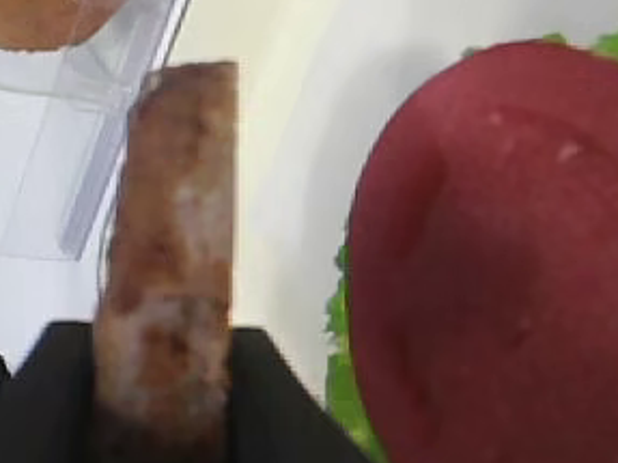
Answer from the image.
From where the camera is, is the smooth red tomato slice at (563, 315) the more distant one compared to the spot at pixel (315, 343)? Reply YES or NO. NO
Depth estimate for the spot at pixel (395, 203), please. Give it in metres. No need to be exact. 0.19 metres
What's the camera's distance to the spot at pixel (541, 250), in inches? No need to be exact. 6 inches
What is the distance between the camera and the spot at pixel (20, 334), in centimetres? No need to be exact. 41 centimetres
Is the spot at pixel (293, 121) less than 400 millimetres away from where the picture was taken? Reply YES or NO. YES
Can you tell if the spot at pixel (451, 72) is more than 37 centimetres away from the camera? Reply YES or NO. NO
